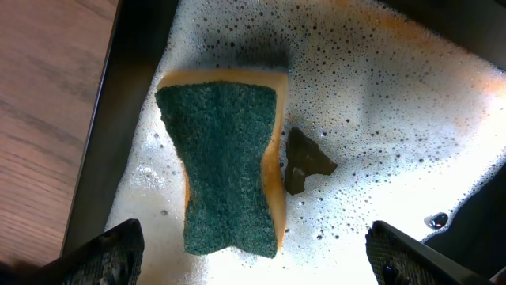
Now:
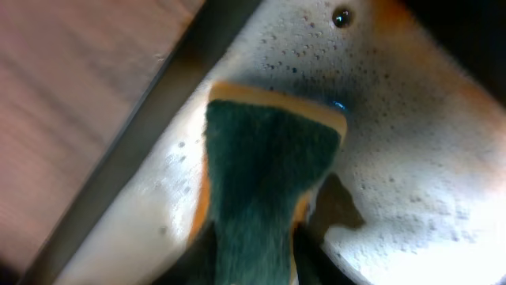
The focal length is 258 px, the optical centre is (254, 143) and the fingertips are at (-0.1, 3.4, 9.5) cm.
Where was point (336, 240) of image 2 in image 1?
[315, 187]
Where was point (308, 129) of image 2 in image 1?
[245, 92]
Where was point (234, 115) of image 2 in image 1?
[180, 97]
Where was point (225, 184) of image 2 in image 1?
[192, 157]
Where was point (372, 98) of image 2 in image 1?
[308, 51]
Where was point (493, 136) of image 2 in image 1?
[427, 58]
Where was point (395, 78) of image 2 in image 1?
[323, 27]
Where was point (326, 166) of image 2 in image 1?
[270, 121]
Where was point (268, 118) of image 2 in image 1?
[210, 92]
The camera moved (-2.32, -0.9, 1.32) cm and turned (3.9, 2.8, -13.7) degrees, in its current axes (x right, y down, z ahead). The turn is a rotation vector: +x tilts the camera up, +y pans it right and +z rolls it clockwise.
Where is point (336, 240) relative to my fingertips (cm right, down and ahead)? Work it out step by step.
Same point in image 1: (315, 187)
Lens distortion: small
Corrected for the turn = (315, 187) rotated by (-3.9, -2.8, 13.7) degrees = (289, 217)
Shift in x = 289 − 336 = -47 px
Pixels from centre = 289 − 254 = 35 px
Depth = (focal length × move right − pixels from centre × move ahead) ÷ shift = (258 × (-2.32) − 35 × 1.32) ÷ (-47) = (-598.56 − 46.2) ÷ (-47) = -644.76 ÷ (-47) = 13.7 cm
Right of the camera = (x − centre x) × depth ÷ focal length = (336 − 254) × 13.7 ÷ 258 = 4.4 cm
Down from the camera = (y − centre y) × depth ÷ focal length = (240 − 143) × 13.7 ÷ 258 = 5.2 cm
Offset = (right, down, depth) − fingertips = (4.4, 5.2, 13.7) − (-0.1, 3.4, 9.5) = (4.5, 1.8, 4.2) cm
Between the fingers? no
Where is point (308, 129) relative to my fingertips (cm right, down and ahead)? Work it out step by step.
Same point in image 1: (245, 92)
Lens distortion: small
Corrected for the turn = (245, 92) rotated by (-3.9, -2.8, 13.7) degrees = (243, 108)
Shift in x = 243 − 308 = -65 px
Pixels from centre = 243 − 254 = -11 px
Depth = (focal length × move right − pixels from centre × move ahead) ÷ shift = (258 × (-2.32) − (-11) × 1.32) ÷ (-65) = (-598.56 − (-14.52)) ÷ (-65) = -584.04 ÷ (-65) = 9.0 cm
Right of the camera = (x − centre x) × depth ÷ focal length = (308 − 254) × 9.0 ÷ 258 = 1.9 cm
Down from the camera = (y − centre y) × depth ÷ focal length = (129 − 143) × 9.0 ÷ 258 = -0.5 cm
Offset = (right, down, depth) − fingertips = (1.9, -0.5, 9.0) − (-0.1, 3.4, 9.5) = (2.0, -3.9, -0.5) cm
Between the fingers? no
